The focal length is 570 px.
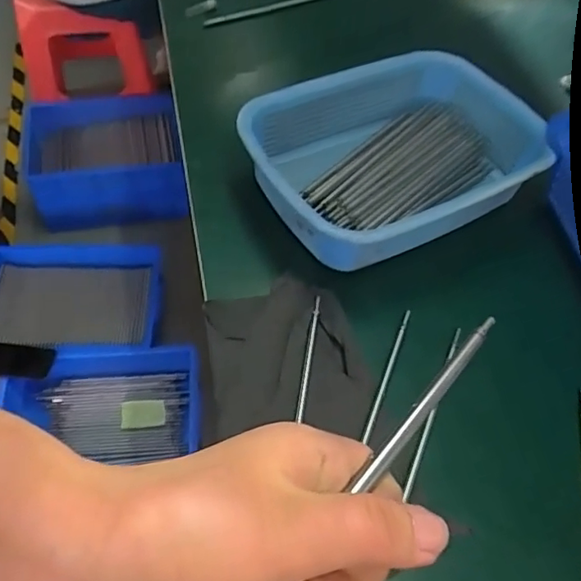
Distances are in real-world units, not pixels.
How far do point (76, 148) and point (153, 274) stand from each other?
1.502ft

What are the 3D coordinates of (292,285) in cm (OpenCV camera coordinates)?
(0.2, -0.6, 58.9)

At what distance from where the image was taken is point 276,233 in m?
0.69

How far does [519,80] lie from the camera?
1.04 meters

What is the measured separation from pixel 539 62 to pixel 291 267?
2.181 ft

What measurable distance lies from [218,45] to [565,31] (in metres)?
0.59

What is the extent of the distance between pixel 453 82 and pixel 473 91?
0.03 meters

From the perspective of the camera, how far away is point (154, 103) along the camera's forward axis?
152.1 cm

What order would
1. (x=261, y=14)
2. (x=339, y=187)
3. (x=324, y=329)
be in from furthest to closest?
(x=261, y=14)
(x=339, y=187)
(x=324, y=329)

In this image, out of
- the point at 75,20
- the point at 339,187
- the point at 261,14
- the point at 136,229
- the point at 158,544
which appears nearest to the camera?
the point at 158,544

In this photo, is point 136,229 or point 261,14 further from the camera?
point 136,229

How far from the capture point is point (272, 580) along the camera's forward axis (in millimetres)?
149

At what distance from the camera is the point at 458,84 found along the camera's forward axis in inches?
28.03

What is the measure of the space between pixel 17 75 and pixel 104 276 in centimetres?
86.2

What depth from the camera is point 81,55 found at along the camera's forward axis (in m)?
1.65

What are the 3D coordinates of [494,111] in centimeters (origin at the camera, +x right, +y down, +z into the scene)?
(25.5, -22.5, 71.1)

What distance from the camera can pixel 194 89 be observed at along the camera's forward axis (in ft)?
3.05

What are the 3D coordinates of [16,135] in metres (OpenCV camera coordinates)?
(-0.850, -0.479, 1.759)

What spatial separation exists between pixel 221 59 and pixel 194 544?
86.1 cm

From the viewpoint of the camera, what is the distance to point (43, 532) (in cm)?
14.9

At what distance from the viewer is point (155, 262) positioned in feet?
4.68

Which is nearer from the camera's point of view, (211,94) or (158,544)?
(158,544)

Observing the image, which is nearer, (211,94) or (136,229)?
(211,94)
